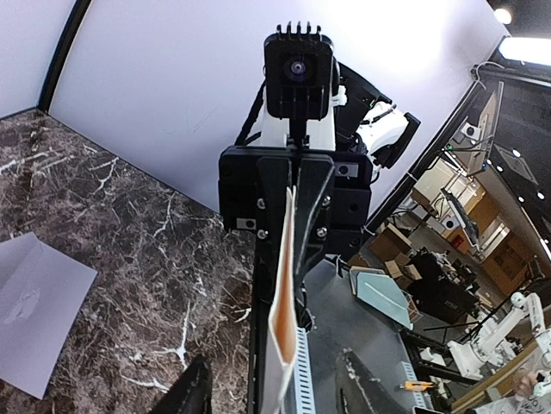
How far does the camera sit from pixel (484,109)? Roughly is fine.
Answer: It's about 25in away.
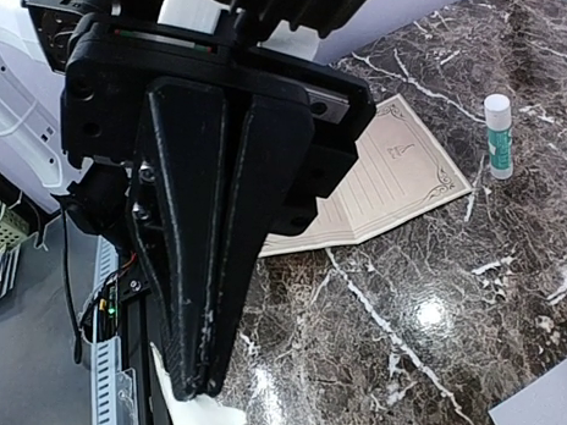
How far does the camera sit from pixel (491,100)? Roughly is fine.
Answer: It's about 13in away.
